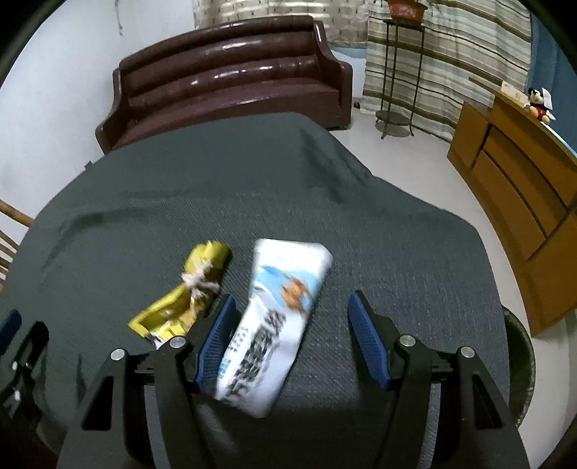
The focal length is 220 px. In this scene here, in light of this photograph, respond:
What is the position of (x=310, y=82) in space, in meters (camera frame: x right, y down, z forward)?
(0.137, -1.198, 1.339)

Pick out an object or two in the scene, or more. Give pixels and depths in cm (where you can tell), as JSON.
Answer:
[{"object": "dark round bin", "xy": [519, 364]}, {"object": "dark grey cloth-covered table", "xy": [360, 223], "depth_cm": 16.1}, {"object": "crumpled yellow foil wrapper", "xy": [186, 300], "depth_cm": 11.8}]

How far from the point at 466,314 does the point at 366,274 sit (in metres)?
0.080

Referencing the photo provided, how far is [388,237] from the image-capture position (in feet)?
0.498

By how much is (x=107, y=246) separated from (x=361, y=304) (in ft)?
0.753

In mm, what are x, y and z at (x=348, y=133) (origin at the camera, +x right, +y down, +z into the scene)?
(409, -800, 1449)

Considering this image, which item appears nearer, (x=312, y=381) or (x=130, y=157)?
(x=312, y=381)

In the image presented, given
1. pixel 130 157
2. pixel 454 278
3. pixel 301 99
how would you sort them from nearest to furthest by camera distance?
pixel 454 278
pixel 130 157
pixel 301 99

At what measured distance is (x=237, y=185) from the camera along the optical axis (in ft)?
0.759

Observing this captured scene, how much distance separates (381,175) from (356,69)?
48.86 inches

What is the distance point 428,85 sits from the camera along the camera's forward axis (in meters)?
1.147

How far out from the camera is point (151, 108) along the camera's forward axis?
127.3cm

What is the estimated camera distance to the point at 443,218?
0.530ft

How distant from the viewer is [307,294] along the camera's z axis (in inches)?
4.76

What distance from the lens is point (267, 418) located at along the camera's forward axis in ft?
0.289

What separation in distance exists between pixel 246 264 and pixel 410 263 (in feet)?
0.370

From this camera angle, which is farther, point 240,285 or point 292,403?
point 240,285

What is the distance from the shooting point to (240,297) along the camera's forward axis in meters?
0.132
